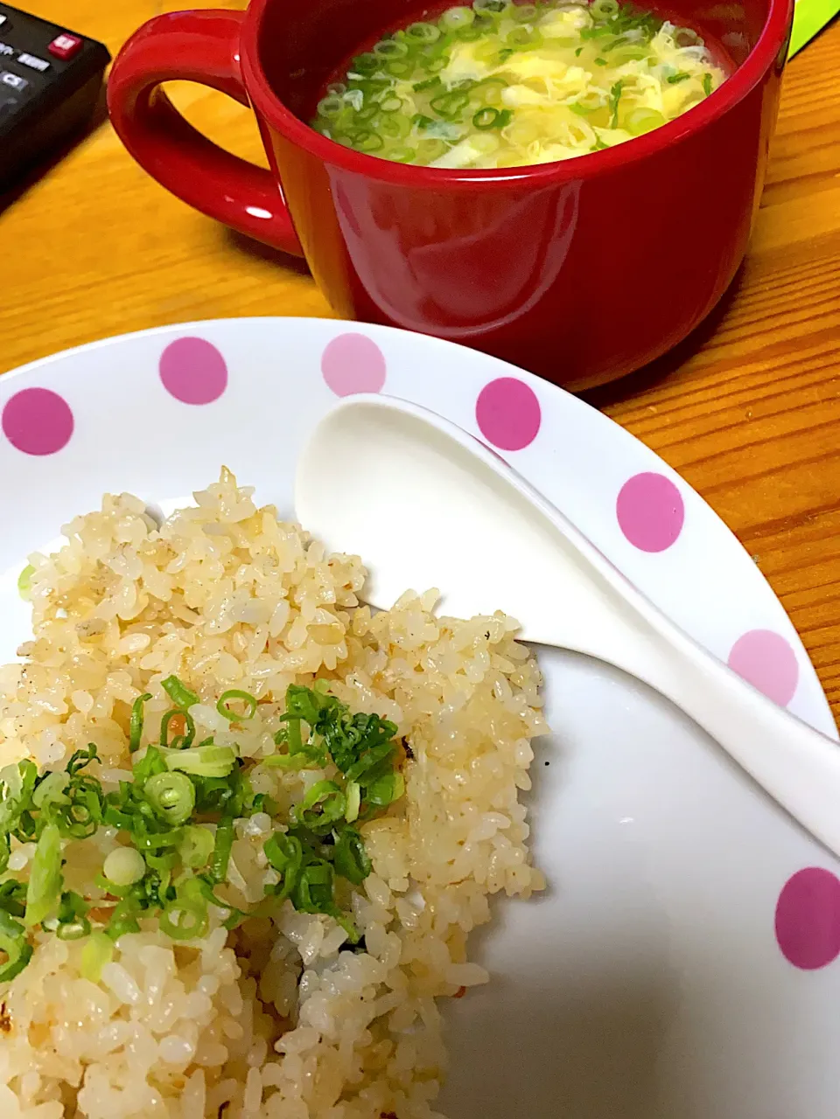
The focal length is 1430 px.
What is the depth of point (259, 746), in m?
0.261
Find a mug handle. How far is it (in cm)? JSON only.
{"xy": [179, 138], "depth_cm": 31.9}
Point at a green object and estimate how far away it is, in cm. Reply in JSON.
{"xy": [45, 878], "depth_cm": 24.2}
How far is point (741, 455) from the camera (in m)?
0.293
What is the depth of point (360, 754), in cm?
25.6
